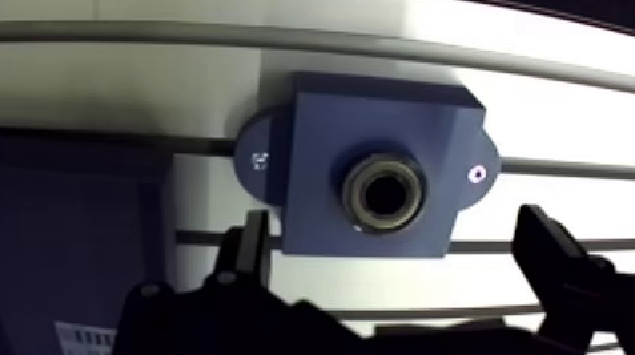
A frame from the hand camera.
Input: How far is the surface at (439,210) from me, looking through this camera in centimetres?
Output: 21.4 cm
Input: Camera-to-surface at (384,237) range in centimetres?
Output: 21.8 cm
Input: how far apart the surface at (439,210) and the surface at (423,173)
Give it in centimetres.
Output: 2.5 cm
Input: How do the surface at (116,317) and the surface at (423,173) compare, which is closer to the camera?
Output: the surface at (423,173)
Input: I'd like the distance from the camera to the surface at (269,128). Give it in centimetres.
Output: 20.5 cm
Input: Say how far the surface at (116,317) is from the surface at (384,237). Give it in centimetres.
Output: 15.2 cm
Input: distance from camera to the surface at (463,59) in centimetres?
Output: 21.0 cm
